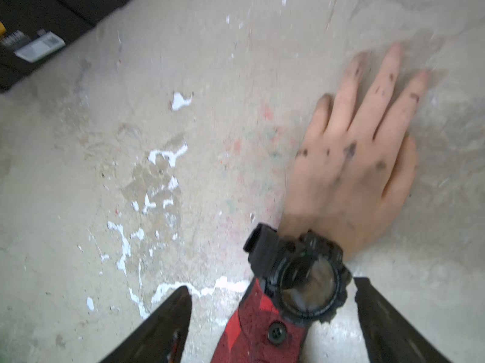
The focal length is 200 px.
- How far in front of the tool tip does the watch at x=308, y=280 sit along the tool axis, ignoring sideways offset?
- Still 2.7 cm.
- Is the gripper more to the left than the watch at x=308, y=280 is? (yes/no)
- Yes
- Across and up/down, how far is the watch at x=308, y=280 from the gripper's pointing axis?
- Go 2.1 cm right and 2.2 cm down.
